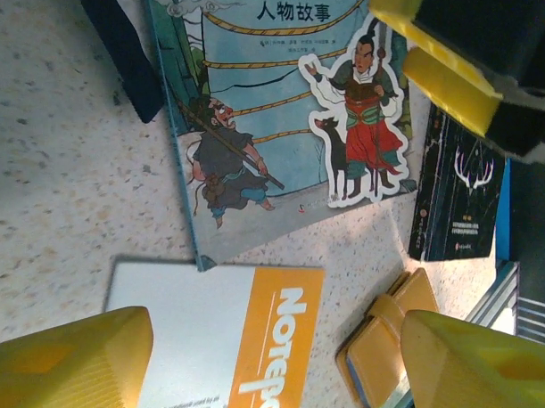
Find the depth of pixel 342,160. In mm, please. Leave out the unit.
231
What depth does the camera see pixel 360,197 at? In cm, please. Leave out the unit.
24.4
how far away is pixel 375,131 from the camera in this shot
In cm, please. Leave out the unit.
24.2
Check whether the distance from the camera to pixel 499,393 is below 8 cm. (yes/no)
yes
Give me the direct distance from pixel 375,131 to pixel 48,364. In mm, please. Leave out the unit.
223
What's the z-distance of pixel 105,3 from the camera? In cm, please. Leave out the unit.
12.6
